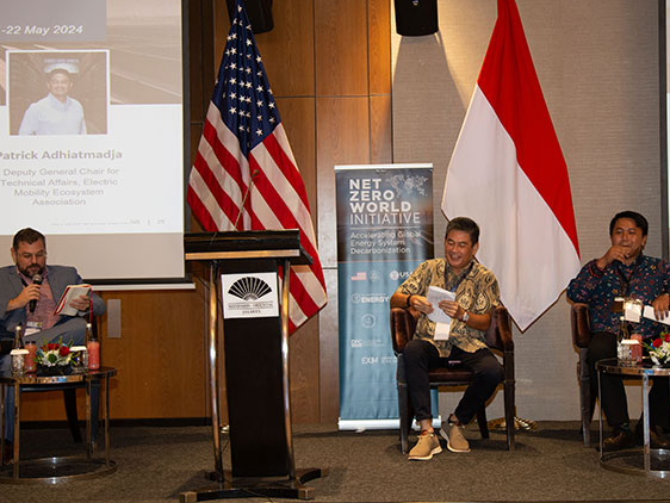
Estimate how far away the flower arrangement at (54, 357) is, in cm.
450.2
